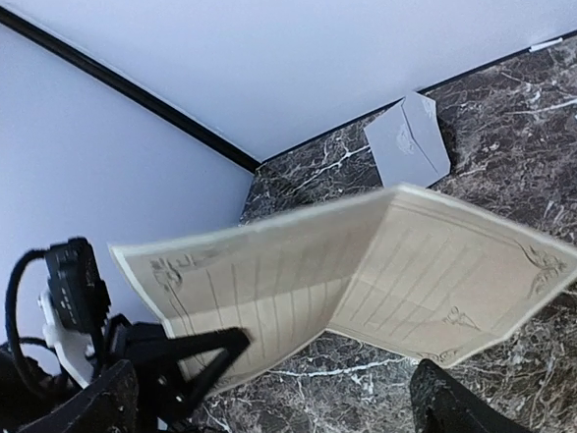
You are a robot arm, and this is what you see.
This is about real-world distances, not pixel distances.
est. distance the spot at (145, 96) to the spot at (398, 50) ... 25.0 in
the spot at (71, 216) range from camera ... 25.8 in
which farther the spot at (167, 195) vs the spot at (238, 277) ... The spot at (167, 195)
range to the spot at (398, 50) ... 21.1 in
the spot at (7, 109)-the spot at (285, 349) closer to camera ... The spot at (285, 349)
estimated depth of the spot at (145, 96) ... 31.5 in
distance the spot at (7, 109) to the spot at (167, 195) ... 18.7 in
